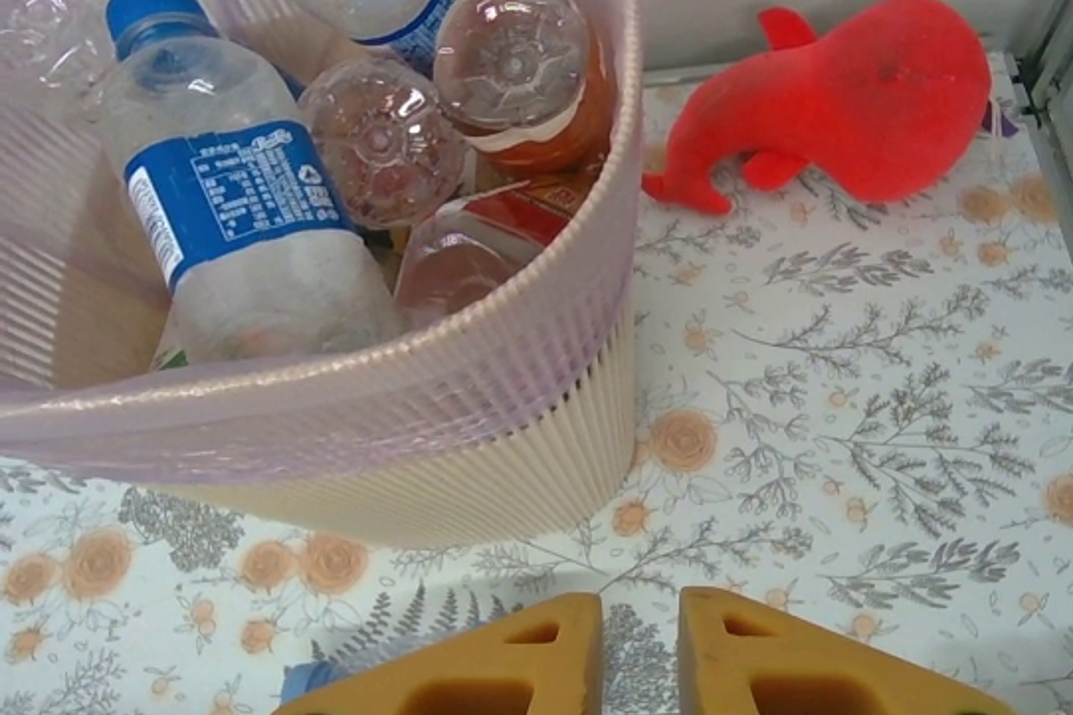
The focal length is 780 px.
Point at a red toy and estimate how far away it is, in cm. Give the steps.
Position in the image: (877, 103)
Endpoints: (682, 113), (988, 91)
Span in pixels = √((988 − 682)² + (113 − 91)²) = 307 px
Physical span ≈ 18.8 cm
Depth = focal length × physical span ÷ span in pixels = 780 × 18.8 ÷ 307 = 47.8 cm
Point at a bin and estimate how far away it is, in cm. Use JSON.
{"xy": [478, 426], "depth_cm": 23.8}
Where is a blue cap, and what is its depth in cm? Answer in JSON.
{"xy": [143, 0], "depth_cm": 25.1}
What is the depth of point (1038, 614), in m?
0.413
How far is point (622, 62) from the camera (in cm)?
20.4
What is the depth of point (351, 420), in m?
0.203
